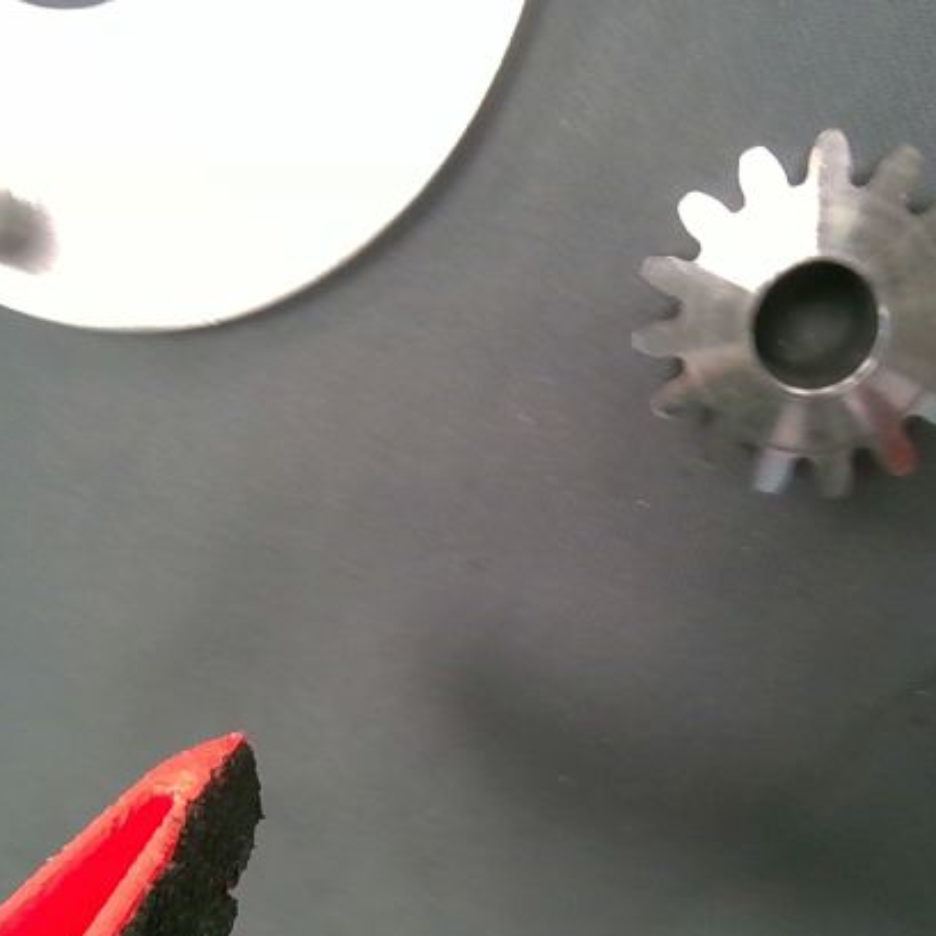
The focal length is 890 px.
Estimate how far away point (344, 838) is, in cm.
17.2
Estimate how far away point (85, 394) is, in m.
0.149
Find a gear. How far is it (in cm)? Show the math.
Pixel: (818, 332)
Opposite edges: (724, 442), (907, 201)
Span in the image = sqrt((907 - 724)**2 + (442 - 201)**2) = 303 px
Real span ~ 3.8 cm
Distance = focal length * real span / span in the image = 890 * 3.8 / 303 = 11.2 cm
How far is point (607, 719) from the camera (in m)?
0.153
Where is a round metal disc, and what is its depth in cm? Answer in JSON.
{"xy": [211, 149], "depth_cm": 12.6}
